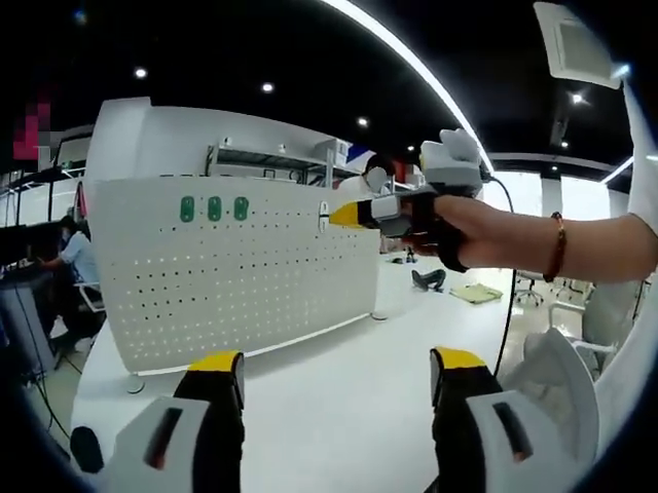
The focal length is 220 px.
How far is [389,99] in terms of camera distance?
2700 mm

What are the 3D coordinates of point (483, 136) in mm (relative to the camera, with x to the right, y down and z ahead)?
(3086, -2374, 3214)

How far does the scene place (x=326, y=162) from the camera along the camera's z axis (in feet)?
9.003

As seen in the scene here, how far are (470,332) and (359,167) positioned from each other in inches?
156.34

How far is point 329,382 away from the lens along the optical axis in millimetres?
358

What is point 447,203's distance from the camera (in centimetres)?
18.7

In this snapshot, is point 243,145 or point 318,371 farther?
point 243,145

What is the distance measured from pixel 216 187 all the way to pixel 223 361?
33.8 centimetres

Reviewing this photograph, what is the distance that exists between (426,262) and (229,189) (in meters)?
1.600

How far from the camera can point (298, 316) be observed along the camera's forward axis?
0.496m

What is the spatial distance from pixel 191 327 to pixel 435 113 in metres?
4.168

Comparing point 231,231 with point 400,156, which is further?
point 400,156

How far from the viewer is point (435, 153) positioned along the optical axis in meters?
0.200

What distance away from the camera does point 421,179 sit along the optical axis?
15.650 feet

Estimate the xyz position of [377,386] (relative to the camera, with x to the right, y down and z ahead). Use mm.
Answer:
(82, 253, 344)

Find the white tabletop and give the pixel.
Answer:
(350, 369)

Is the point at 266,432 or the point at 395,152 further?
the point at 395,152

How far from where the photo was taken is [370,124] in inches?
144.68
